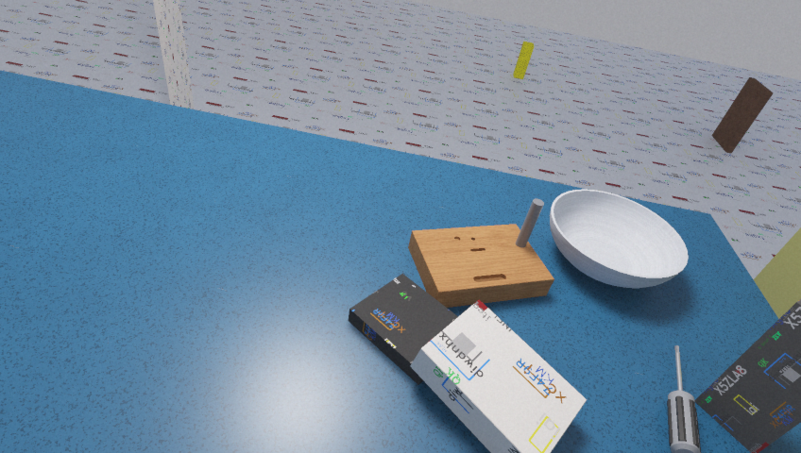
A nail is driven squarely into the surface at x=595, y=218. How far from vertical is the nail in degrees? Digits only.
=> 45
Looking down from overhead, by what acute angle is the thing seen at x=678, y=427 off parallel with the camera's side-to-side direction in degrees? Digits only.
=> 67
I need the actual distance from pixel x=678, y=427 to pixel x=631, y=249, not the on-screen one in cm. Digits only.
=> 25.3
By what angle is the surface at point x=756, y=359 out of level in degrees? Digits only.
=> 90
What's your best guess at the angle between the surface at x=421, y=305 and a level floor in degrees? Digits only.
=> 0
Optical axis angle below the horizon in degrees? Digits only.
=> 39
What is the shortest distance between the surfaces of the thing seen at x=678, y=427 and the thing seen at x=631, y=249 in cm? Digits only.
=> 6.6
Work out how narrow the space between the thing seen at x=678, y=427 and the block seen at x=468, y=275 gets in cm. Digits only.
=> 13.2
